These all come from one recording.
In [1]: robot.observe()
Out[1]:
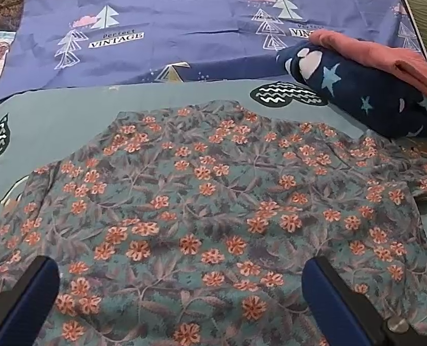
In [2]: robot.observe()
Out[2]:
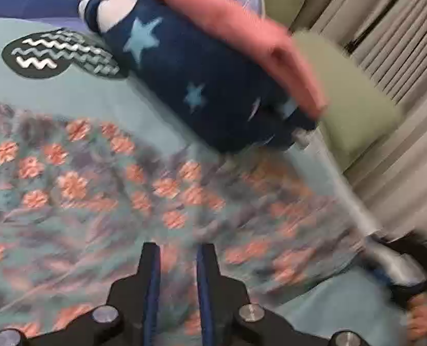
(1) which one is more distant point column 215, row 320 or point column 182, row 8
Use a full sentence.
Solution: Seen from the camera, of point column 215, row 320 and point column 182, row 8 the further one is point column 182, row 8.
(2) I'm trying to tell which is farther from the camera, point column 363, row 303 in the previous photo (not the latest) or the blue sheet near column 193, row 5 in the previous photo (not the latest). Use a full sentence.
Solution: Between the blue sheet near column 193, row 5 in the previous photo (not the latest) and point column 363, row 303 in the previous photo (not the latest), the one that lies farther from the camera is the blue sheet near column 193, row 5 in the previous photo (not the latest).
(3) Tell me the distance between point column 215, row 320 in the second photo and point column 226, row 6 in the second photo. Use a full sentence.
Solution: Point column 226, row 6 in the second photo lies at a distance from point column 215, row 320 in the second photo of about 26.3 cm.
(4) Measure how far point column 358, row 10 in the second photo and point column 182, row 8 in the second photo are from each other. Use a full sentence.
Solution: From point column 358, row 10 in the second photo to point column 182, row 8 in the second photo it is 127.2 cm.
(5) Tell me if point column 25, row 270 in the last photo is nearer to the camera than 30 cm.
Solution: yes
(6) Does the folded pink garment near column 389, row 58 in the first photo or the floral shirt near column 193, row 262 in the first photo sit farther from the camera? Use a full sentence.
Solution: As for the folded pink garment near column 389, row 58 in the first photo and the floral shirt near column 193, row 262 in the first photo, the farther away is the folded pink garment.
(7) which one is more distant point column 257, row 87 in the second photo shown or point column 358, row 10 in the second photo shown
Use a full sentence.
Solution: Between point column 257, row 87 in the second photo shown and point column 358, row 10 in the second photo shown, the one lying at greater depth is point column 358, row 10 in the second photo shown.
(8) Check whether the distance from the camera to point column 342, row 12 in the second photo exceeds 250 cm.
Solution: no
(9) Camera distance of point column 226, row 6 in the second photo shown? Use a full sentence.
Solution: In camera coordinates, point column 226, row 6 in the second photo shown has a depth of 26.0 cm.
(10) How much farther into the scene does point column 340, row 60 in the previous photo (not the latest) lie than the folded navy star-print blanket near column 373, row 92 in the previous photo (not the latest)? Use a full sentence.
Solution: Seen from the camera, point column 340, row 60 in the previous photo (not the latest) lies further off than the folded navy star-print blanket near column 373, row 92 in the previous photo (not the latest) by about 7.7 cm.
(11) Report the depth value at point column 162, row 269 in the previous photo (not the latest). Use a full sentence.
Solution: Point column 162, row 269 in the previous photo (not the latest) is at a depth of 25.1 cm.
